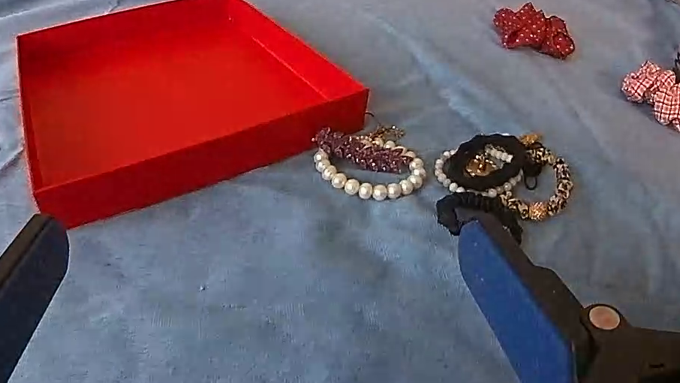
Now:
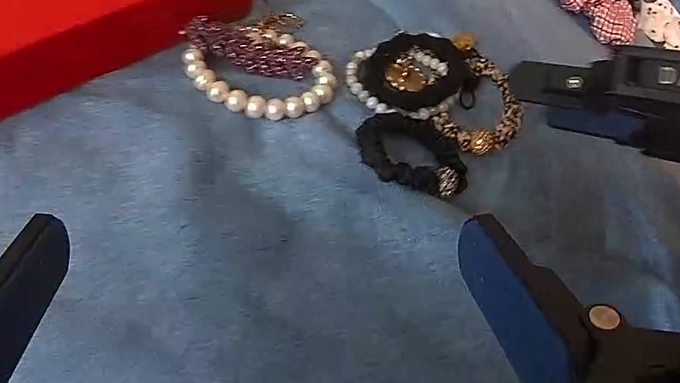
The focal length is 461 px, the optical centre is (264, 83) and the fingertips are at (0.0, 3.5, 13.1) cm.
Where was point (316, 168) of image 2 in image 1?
[407, 231]
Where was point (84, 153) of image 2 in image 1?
[239, 218]
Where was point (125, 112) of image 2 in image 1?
[270, 193]
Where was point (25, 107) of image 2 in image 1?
[196, 187]
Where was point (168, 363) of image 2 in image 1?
[290, 350]
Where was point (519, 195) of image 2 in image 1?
[568, 250]
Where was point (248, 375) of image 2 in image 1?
[346, 360]
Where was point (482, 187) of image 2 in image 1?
[536, 245]
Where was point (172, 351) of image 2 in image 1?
[294, 342]
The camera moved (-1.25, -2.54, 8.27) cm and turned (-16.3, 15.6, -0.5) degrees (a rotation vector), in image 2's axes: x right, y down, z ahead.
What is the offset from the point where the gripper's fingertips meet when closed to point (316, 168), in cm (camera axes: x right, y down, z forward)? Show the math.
In image 1: (407, 231)
Lens distortion: too large to triangulate
Estimated depth ≈ 19.3 cm
Right of the camera = (x - centre x) · depth / focal length = (316 - 264) · 19.3 / 461 = 2.2 cm
Down from the camera = (y - centre y) · depth / focal length = (168 - 83) · 19.3 / 461 = 3.6 cm
Offset = (right, down, depth) - fingertips = (2.2, 3.6, 19.3) - (0.0, 3.5, 13.1) = (2.2, 0.1, 6.2) cm
Between the fingers? no
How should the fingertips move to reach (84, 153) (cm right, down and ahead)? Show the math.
In image 1: (239, 218)
Lens distortion: small
Corrected for the turn = (239, 218) rotated by (16.3, -15.6, 0.5) degrees = (110, 85)
Disparity in y = 85 - 153 = -68 px
Pixels from centre = 85 - 83 = 2 px
Depth = (focal length · move down - pixels from centre · move ahead) / disparity = (461 · (-2.54) - 2 · 8.27) / (-68) = (-1170.94 - 16.54) / (-68) = -1187.48 / (-68) = 17.5 cm
Right of the camera ≈ -7.3 cm
Down from the camera ≈ 2.8 cm
Offset = (right, down, depth) - fingertips = (-7.3, 2.8, 17.5) - (0.0, 3.5, 13.1) = (-7.3, -0.7, 4.4) cm
Between the fingers? no
